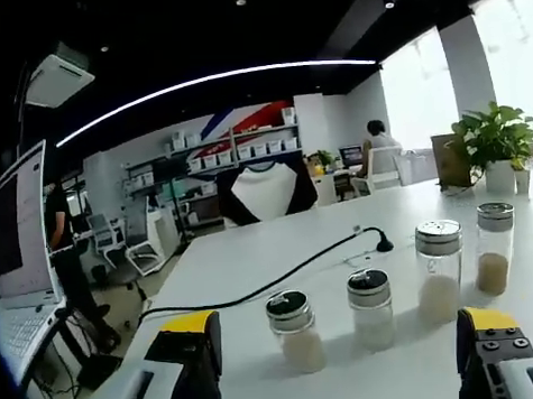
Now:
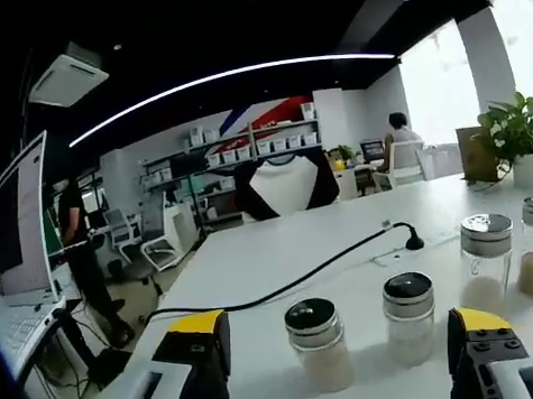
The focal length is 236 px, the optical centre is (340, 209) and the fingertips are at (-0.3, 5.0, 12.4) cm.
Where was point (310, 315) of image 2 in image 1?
[287, 304]
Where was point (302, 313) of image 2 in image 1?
[280, 302]
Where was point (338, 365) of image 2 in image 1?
[312, 350]
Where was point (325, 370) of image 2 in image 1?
[301, 354]
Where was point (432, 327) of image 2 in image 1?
[392, 316]
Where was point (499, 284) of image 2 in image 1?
[455, 281]
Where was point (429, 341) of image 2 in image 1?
[390, 328]
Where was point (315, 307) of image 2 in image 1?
[291, 298]
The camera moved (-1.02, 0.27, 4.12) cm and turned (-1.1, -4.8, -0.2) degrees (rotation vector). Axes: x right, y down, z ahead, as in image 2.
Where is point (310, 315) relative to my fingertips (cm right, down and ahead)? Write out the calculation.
Match in image 1: (287, 304)
Lens distortion: small
Without the rotation = (287, 304) rotated by (1.1, 4.8, 0.2) degrees = (307, 297)
Shift in y = 297 − 315 = -18 px
Pixels from centre = 297 − 209 = 88 px
Depth = (focal length × move down − pixels from centre × move ahead) / shift = (236 × 0.27 − 88 × 4.12) / (-18) = (63.72 − 362.56) / (-18) = -298.84 / (-18) = 16.6 cm
Right of the camera ≈ -2.3 cm
Down from the camera ≈ 8.1 cm
From the fingertips = (right, down, depth) − fingertips = (-2.3, 8.1, 16.6) − (-0.3, 5.0, 12.4) = (-2.0, 3.1, 4.2) cm
Is that point where the fingertips would close? no
